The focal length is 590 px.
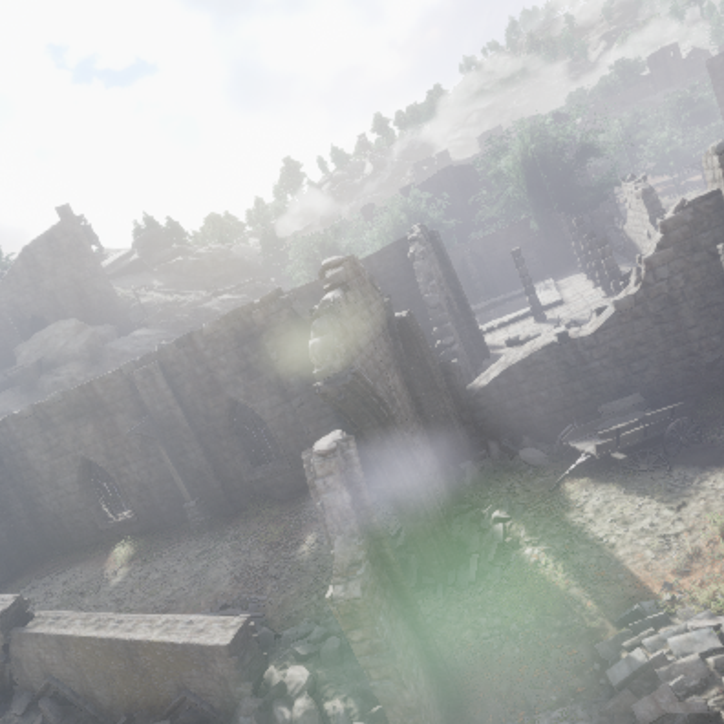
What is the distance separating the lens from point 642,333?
17671 mm

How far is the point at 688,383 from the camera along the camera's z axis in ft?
58.4

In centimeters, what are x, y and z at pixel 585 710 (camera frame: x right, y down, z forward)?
(377, 589, 955)

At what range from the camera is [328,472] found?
390 inches

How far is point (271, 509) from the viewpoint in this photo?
68.1 feet

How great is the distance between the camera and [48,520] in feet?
82.1

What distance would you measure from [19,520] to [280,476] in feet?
41.8

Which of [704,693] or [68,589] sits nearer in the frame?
[704,693]

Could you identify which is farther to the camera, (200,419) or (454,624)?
(200,419)

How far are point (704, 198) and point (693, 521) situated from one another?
9129 millimetres

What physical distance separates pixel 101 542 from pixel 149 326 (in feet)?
109

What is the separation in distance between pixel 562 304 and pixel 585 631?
24.1m

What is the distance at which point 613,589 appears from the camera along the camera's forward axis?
1140cm

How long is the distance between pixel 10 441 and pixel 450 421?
738 inches

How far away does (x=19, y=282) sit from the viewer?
2131 inches

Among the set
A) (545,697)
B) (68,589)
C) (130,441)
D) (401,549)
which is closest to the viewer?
(545,697)

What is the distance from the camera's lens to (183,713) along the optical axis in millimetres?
12337

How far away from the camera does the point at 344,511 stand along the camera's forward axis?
972 centimetres

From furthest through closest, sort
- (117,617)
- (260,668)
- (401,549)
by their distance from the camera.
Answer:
(401,549) > (117,617) > (260,668)

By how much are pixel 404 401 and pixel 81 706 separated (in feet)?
35.5

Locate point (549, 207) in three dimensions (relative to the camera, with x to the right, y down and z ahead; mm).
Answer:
(14297, -11645, 46051)

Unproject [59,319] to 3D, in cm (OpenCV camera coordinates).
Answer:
(-2875, -389, 5531)

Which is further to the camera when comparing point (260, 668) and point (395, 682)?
point (260, 668)
